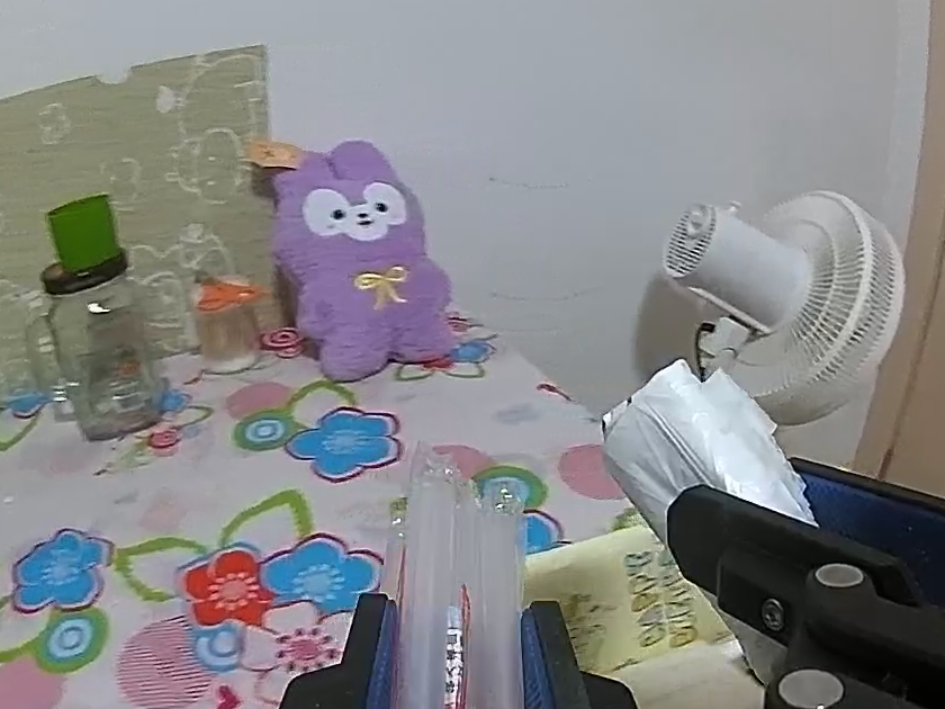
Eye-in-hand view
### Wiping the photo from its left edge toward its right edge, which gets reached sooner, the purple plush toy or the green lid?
the green lid

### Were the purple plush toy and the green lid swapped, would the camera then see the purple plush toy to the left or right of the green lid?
left

